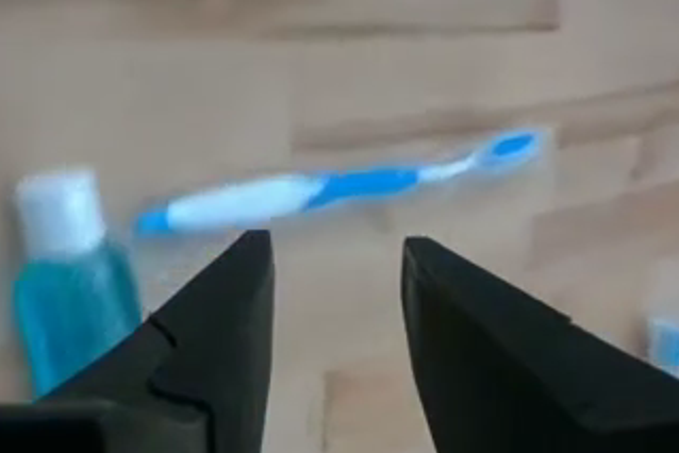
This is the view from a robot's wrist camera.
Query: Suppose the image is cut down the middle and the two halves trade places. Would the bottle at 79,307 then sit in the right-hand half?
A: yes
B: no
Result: A
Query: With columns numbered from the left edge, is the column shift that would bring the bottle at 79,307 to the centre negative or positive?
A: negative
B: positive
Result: B
